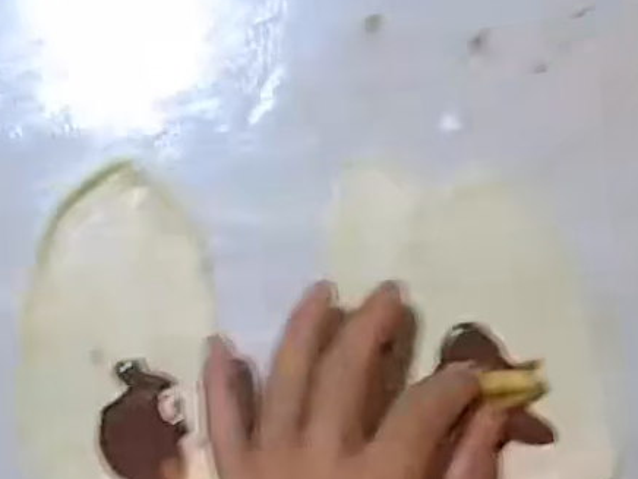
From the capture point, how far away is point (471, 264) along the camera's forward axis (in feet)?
1.276

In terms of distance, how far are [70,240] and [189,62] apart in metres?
0.090

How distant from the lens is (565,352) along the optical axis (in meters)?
0.379

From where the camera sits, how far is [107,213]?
1.284 feet

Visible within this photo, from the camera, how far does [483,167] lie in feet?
1.286

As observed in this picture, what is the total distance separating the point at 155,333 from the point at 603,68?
215mm

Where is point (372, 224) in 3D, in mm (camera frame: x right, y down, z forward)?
(22, -6, 392)

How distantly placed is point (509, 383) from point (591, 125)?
113mm

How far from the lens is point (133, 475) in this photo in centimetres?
38.2

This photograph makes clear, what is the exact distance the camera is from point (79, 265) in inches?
15.40

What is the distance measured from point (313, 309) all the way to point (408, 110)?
3.85 inches

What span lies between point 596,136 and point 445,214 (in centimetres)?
7.0

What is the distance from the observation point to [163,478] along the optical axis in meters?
0.381

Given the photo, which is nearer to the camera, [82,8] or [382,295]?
[382,295]

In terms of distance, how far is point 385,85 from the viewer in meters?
0.397

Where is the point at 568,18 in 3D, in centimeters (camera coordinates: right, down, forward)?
(10.3, -9.1, 39.4)

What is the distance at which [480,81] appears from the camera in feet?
1.293

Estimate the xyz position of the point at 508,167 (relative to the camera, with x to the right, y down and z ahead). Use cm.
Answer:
(7.8, -2.9, 39.1)

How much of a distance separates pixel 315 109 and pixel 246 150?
0.033 meters
